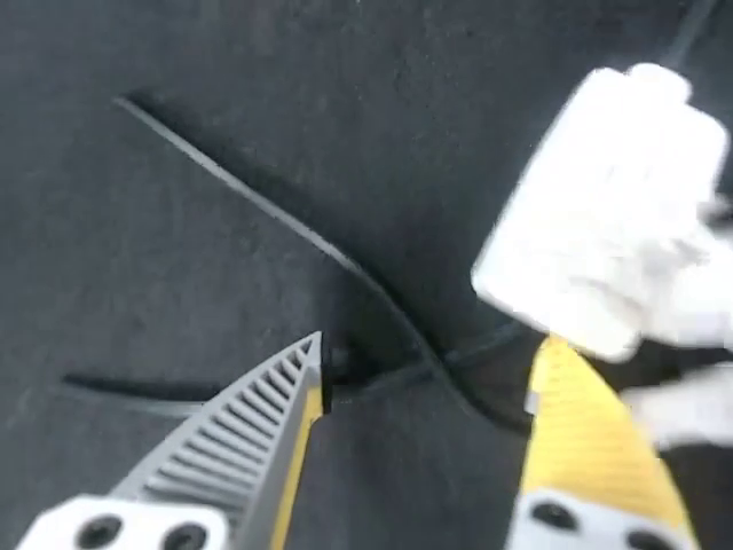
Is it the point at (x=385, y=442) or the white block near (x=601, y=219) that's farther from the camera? point at (x=385, y=442)
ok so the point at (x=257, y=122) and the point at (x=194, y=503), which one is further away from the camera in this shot point at (x=257, y=122)
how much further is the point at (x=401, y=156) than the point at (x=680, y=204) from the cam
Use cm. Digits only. 2.4
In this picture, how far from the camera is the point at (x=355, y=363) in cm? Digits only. 13.0
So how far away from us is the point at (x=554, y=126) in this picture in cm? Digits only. 11.6
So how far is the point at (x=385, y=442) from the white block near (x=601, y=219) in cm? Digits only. 7.4
